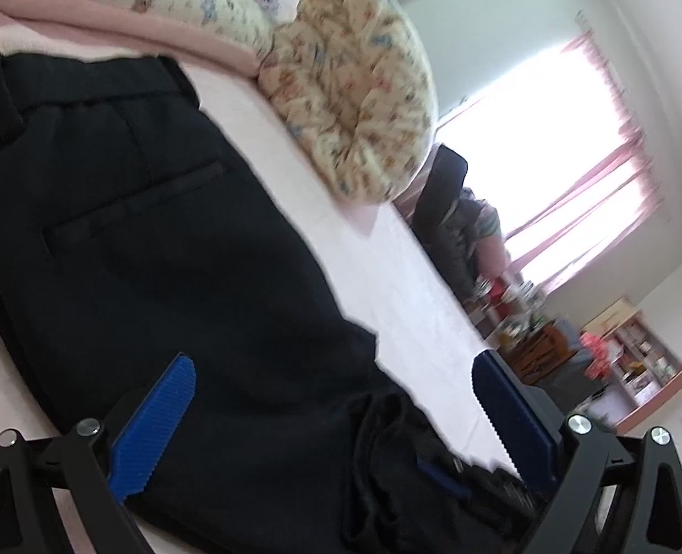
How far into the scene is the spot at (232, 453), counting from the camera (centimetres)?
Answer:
~14.4 centimetres
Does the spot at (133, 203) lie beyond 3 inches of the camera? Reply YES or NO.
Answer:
YES
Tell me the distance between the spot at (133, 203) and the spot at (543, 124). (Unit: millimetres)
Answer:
~2734 millimetres
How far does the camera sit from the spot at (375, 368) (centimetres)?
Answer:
~30.5 centimetres
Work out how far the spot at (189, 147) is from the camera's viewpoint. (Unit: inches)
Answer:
~6.9 inches
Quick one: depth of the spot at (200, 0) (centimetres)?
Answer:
~27.5 centimetres
